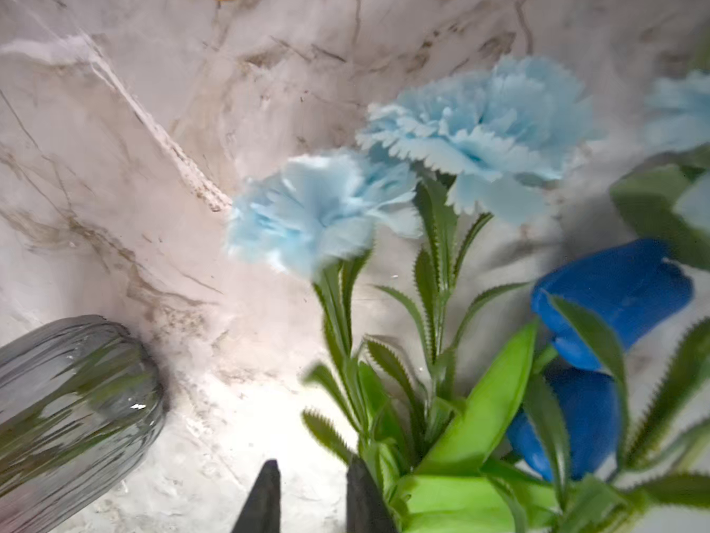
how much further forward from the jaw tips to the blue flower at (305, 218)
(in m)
0.051

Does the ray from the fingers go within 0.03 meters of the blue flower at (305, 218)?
no

